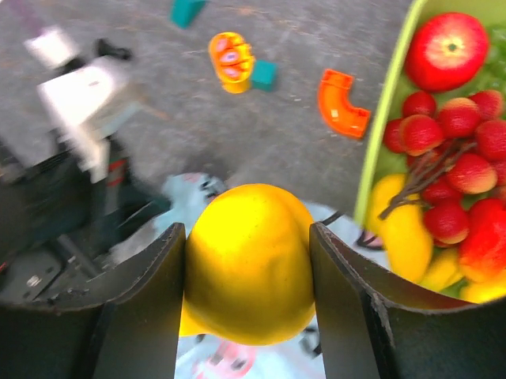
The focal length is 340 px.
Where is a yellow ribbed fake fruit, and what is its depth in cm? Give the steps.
Position in the image: (249, 279)
Edges: (245, 343), (256, 184)
Size in pixels = sqrt((256 - 245)**2 + (343 - 184)**2) = 159 px
True size ~ 6.1 cm
Distance from the camera = focal length * true size / size in pixels = 340 * 6.1 / 159 = 13.0 cm
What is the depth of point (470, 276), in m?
0.32
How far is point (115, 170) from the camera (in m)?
0.24
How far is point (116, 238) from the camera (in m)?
0.30
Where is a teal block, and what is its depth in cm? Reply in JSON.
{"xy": [182, 19], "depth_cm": 42.3}
